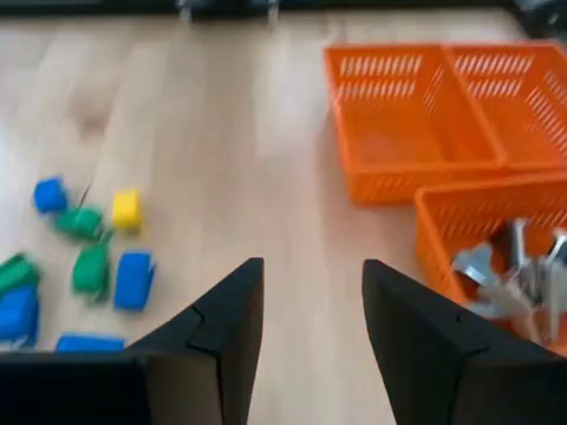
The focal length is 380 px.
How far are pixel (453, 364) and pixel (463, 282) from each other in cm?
roughly 21.7 centimetres
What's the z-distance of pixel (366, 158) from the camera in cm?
34.2 centimetres.
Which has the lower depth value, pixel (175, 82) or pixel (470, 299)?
Closer: pixel (470, 299)
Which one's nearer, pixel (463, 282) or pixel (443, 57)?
Closer: pixel (463, 282)
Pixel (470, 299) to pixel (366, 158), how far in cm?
Around 14.6 centimetres.
